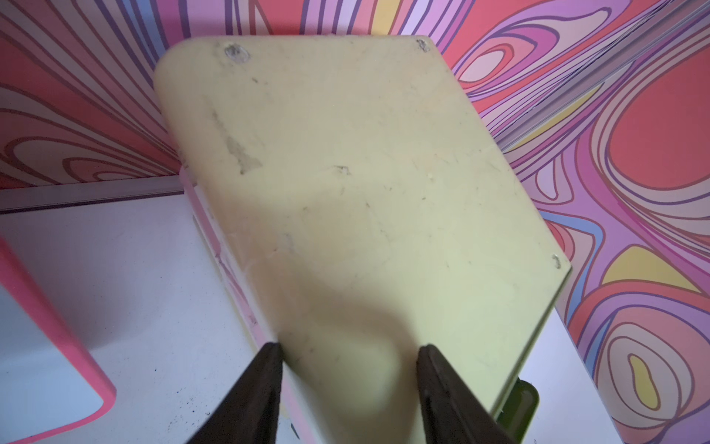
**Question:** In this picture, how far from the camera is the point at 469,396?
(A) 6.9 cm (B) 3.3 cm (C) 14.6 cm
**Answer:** A

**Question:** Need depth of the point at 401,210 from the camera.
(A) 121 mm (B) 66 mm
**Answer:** A

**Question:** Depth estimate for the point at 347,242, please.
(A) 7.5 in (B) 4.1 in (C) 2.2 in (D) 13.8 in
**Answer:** B

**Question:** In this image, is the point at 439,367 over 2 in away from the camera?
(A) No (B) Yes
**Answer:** B

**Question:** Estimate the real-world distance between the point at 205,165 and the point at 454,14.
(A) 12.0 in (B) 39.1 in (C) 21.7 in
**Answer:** A

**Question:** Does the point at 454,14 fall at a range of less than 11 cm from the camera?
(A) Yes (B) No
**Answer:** B

